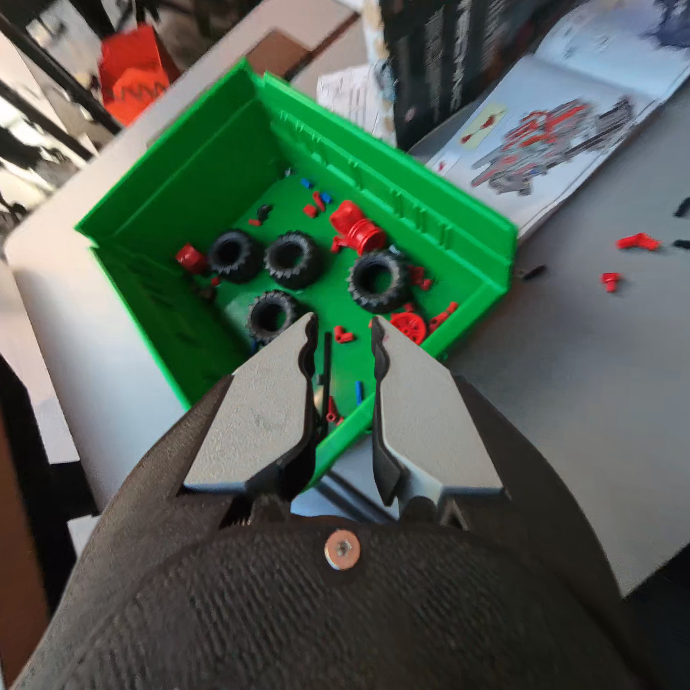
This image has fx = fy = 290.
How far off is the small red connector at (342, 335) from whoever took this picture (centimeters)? 26.8
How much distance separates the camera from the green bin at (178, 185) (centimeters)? 28.4
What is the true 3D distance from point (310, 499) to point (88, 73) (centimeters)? 293.4
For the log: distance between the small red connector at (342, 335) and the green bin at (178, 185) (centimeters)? 21.6
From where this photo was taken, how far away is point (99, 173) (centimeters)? 44.0
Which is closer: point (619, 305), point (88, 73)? point (619, 305)
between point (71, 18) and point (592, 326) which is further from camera point (71, 18)
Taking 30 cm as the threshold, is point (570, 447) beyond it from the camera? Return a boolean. false
